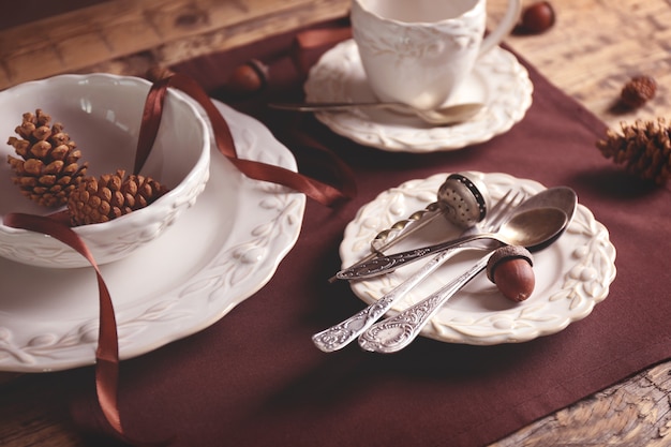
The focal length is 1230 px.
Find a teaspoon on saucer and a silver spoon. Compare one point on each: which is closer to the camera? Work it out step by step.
Teaspoon on saucer: at (401, 108), depth ≈ 82.5 cm
Silver spoon: at (505, 235), depth ≈ 71.8 cm
Depths: 71.8 < 82.5
Closer to the camera: silver spoon
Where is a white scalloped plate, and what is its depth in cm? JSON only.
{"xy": [481, 299], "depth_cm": 68.1}
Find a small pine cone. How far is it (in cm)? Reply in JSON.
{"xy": [112, 197], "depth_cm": 68.5}
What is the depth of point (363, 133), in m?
0.81
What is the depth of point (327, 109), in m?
0.82
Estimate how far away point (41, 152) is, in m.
0.72
